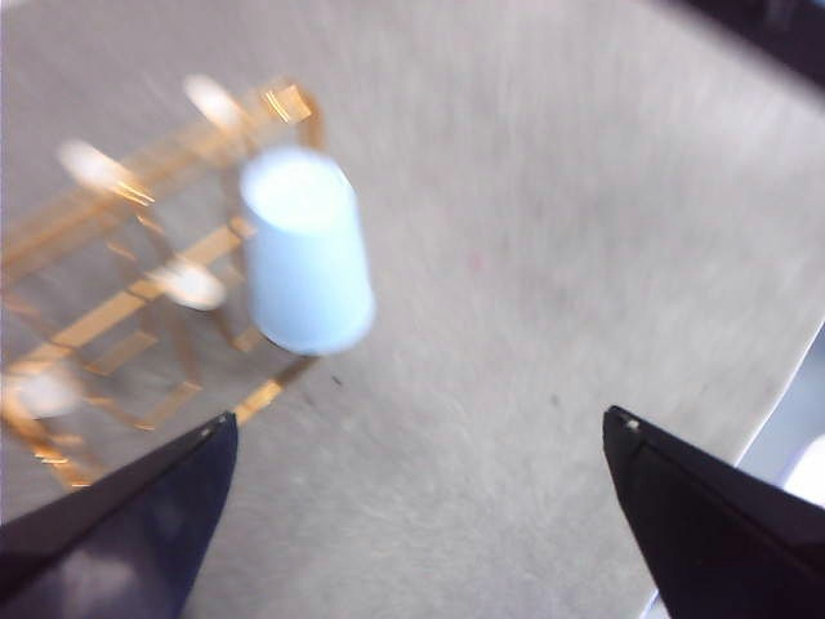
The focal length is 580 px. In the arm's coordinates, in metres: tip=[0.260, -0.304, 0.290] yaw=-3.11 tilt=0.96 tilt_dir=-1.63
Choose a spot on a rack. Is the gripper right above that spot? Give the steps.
Rack: at (130, 311)
Spot straight below the gripper: (370, 607)
Gap right in the image ≈ -0.187 m
Gap up in the image ≈ 0.194 m
Image right, in the arm's axes = (cos(yaw), sin(yaw)) = (cos(-3.11), sin(-3.11)) = (-1.000, -0.032)
Image up, in the arm's axes = (-sin(yaw), cos(yaw)) = (0.032, -1.000)
Move = gap right × image right + gap up × image up = -0.187 × (-1.000, -0.032) + 0.194 × (0.032, -1.000) = (0.193, -0.188) m
Target = tip + move = (0.260, -0.304) + (0.193, -0.188) = (0.453, -0.492) m
Length of the move = √(0.193² + (-0.188)²) = 0.269 m
Lined up (within 0.02 m)? 0.269 ≥ 0.02, so no
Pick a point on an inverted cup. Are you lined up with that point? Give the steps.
Inverted cup: at (306, 249)
Spot straight below the gripper: (370, 607)
Gap right in the image ≈ -0.048 m
Gap up in the image ≈ 0.157 m
Image right, in the arm's axes = (cos(yaw), sin(yaw)) = (cos(-3.11), sin(-3.11)) = (-1.000, -0.032)
Image up, in the arm's axes = (-sin(yaw), cos(yaw)) = (0.032, -1.000)
Move = gap right × image right + gap up × image up = -0.048 × (-1.000, -0.032) + 0.157 × (0.032, -1.000) = (0.053, -0.155) m
Target = tip + move = (0.260, -0.304) + (0.053, -0.155) = (0.313, -0.459) m
Length of the move = √(0.053² + (-0.155)²) = 0.164 m
Lined up (within 0.02 m)? 0.164 ≥ 0.02, so no
